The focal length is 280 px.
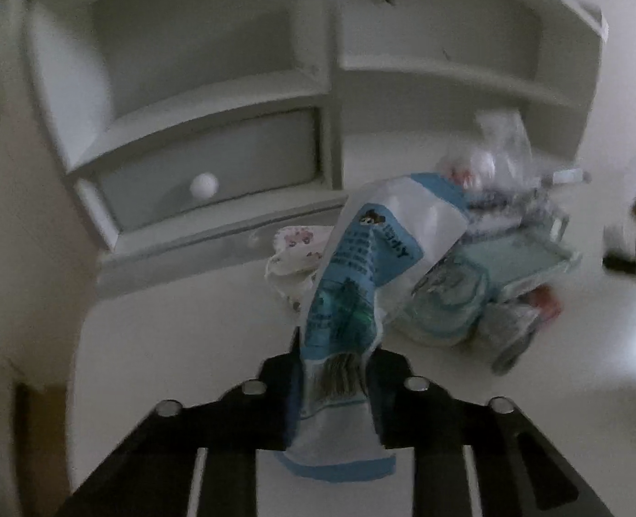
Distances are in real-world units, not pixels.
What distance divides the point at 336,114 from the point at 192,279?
0.619ft

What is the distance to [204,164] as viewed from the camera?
0.235 metres

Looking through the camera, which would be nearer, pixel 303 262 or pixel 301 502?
pixel 301 502

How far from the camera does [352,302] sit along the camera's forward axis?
98mm

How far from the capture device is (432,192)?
0.116 metres

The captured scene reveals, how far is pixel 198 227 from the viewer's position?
10.58 inches

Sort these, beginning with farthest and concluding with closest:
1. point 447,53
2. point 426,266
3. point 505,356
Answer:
point 447,53 > point 505,356 > point 426,266

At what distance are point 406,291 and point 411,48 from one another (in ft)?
1.238

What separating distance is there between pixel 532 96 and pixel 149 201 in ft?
1.622

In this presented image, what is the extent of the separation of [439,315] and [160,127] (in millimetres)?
274

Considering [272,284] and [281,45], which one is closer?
[272,284]

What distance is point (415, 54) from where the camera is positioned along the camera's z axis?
31.0 cm

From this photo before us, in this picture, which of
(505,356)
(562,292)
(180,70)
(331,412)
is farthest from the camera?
(180,70)

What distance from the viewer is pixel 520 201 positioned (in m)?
0.194

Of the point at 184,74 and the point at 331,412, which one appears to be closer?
the point at 331,412

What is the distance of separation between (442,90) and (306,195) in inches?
11.72

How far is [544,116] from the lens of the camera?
37.3 cm

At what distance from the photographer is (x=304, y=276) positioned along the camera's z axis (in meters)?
0.219

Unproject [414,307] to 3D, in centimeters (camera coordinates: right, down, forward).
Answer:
(6.3, 3.2, 17.6)

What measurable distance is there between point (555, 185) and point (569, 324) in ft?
0.907

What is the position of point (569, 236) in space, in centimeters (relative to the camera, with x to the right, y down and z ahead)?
(30.5, -3.0, 24.2)

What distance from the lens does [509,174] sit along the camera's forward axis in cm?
21.2

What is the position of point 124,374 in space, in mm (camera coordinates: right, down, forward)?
(-152, 88, 167)
